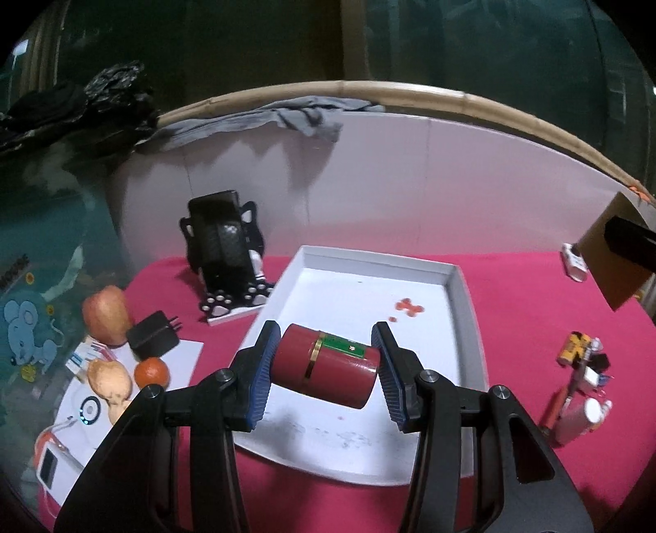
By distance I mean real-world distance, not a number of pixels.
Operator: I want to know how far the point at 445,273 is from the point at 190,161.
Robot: around 44.2 cm
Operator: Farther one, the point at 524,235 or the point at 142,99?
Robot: the point at 524,235
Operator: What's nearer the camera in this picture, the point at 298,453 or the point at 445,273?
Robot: the point at 298,453
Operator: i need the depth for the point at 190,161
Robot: around 33.9 cm
